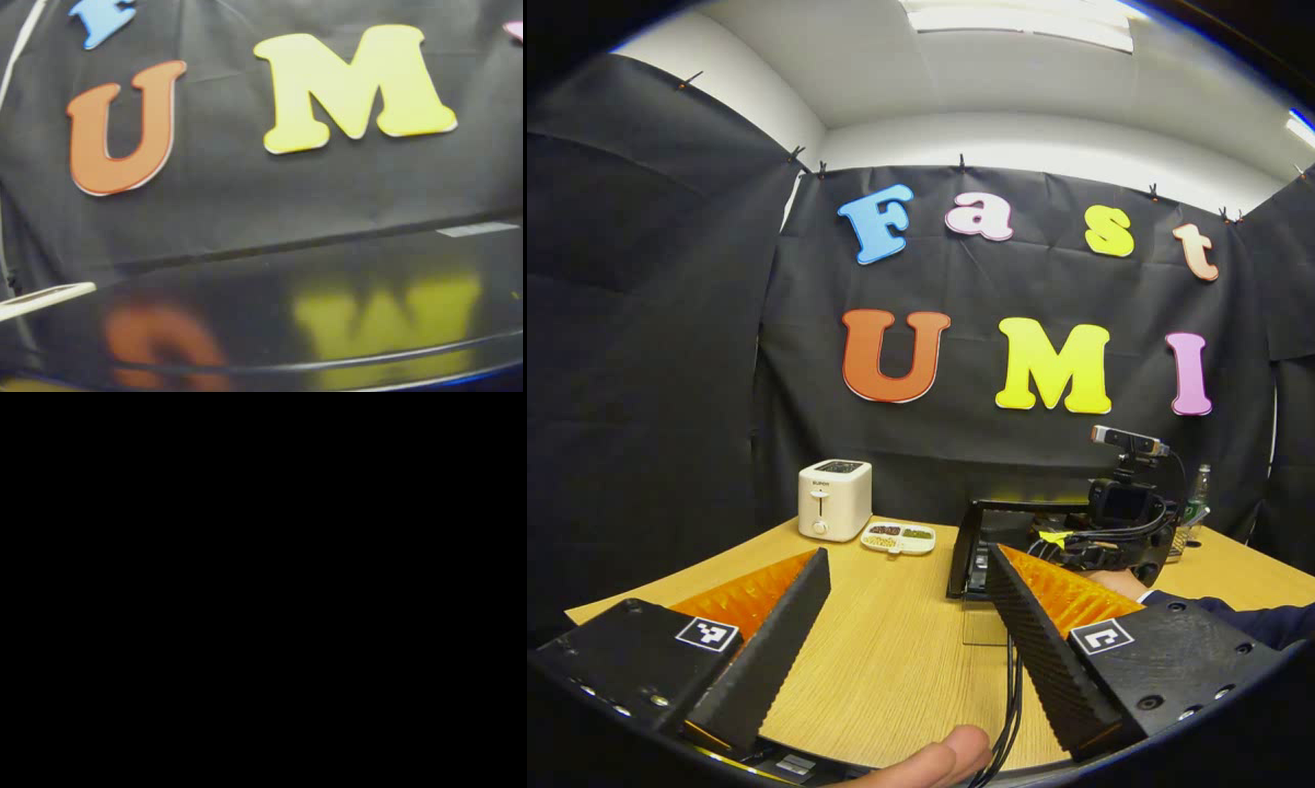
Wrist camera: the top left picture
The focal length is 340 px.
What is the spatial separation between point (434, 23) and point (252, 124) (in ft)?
1.624

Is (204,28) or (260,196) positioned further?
(204,28)

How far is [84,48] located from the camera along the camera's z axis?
778 mm

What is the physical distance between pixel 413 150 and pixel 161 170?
1.582 feet

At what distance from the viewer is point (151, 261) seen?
2.034 ft

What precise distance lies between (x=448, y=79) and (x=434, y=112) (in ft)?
0.329

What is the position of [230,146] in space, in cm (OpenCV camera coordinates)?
(-6.0, -10.7, 61.8)

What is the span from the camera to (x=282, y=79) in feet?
2.032

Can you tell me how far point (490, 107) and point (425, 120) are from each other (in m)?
0.149

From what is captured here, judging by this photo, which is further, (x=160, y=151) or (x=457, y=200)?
(x=160, y=151)

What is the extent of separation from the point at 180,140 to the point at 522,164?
667 millimetres

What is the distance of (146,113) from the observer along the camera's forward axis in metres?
0.679

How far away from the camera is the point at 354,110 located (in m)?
0.576

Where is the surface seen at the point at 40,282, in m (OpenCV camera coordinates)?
(-0.579, 0.220, 0.684)

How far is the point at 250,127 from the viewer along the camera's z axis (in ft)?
2.022

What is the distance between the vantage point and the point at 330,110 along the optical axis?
58.6cm

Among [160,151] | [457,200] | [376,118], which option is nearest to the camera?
[457,200]

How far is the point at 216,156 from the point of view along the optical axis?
621 mm

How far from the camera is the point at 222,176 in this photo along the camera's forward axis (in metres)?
0.611

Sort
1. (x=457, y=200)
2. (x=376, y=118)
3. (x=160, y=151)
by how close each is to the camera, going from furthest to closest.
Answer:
(x=160, y=151)
(x=376, y=118)
(x=457, y=200)

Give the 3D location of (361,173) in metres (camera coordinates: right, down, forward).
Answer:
(0.173, -0.048, 0.557)

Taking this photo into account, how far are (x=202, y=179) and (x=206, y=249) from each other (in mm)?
150
